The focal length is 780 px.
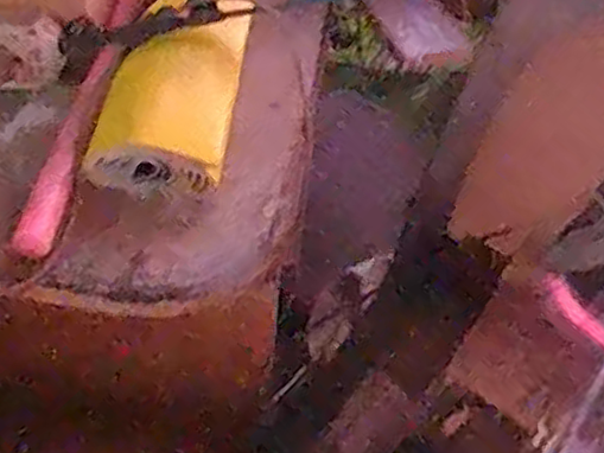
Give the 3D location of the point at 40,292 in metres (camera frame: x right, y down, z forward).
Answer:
(-0.135, 0.033, 0.406)

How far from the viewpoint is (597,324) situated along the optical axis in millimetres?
633

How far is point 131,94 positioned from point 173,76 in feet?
0.088

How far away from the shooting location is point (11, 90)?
46.7 centimetres

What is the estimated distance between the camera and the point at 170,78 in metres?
0.445

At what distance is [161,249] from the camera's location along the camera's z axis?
42.1cm

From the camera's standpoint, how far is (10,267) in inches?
15.76

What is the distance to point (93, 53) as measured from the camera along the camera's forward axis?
468mm

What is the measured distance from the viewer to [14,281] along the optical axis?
403 mm

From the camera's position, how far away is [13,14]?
0.449m

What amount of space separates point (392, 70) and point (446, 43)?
2.32 inches

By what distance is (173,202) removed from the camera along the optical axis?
43.4 centimetres

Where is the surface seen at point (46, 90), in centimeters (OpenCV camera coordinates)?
(-15.8, -8.4, 47.2)

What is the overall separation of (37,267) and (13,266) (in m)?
0.012

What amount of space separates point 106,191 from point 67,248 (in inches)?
1.50

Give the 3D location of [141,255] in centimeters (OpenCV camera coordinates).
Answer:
(-8.6, 1.5, 42.0)

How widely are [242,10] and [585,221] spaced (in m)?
0.343
